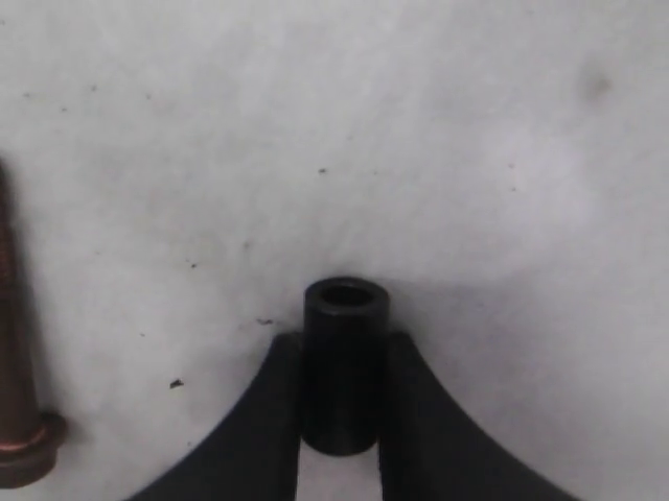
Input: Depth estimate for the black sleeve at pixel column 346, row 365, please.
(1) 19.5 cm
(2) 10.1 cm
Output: 2
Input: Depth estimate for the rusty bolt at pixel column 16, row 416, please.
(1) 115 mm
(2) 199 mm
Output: 1
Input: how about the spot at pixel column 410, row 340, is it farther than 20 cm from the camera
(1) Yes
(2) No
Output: 2
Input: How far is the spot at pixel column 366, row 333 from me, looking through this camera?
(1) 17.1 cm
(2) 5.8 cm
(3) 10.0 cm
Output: 3
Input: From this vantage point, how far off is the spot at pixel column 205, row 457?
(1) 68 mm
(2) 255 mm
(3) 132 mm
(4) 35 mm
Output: 1
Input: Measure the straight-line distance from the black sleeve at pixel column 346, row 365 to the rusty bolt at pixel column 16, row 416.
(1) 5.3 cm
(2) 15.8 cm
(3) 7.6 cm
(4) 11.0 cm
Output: 3
